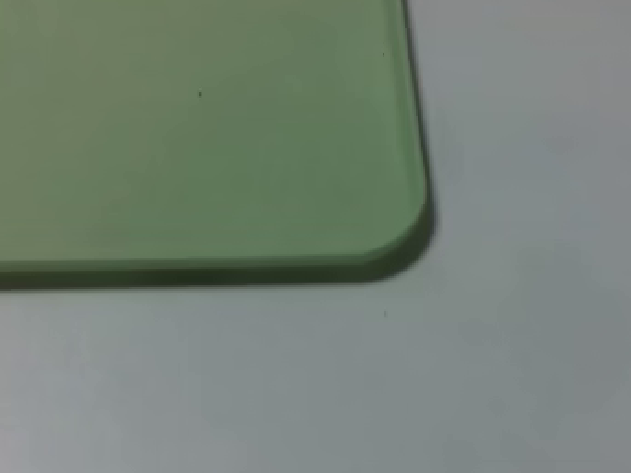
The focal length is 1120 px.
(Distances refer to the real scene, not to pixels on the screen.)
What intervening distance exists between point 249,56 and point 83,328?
0.468 feet

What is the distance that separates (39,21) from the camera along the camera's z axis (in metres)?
0.481

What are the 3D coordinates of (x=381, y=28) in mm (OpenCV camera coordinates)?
(29, -90, 490)

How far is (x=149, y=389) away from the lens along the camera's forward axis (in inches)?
15.39

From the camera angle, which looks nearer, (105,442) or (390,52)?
(105,442)

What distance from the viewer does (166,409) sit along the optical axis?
0.387 metres

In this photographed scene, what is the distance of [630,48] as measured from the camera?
49.5cm

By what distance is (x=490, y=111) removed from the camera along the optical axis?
18.55 inches

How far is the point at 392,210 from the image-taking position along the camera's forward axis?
43.6cm

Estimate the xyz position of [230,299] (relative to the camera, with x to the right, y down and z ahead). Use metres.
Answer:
(-0.031, 0.023, 0.413)

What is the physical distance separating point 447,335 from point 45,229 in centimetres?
15.5

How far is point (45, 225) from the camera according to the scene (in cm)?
42.4

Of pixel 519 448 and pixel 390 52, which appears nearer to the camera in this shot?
pixel 519 448

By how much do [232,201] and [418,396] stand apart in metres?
0.106

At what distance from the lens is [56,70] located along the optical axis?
0.467 m

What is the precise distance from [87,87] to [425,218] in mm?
147

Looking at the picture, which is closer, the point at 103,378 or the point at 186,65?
the point at 103,378

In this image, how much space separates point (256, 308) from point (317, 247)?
3.3 cm

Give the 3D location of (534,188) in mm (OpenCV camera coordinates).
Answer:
(88, -19, 450)

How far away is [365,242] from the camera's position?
42.6cm

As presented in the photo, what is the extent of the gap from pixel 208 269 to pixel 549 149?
0.151 m
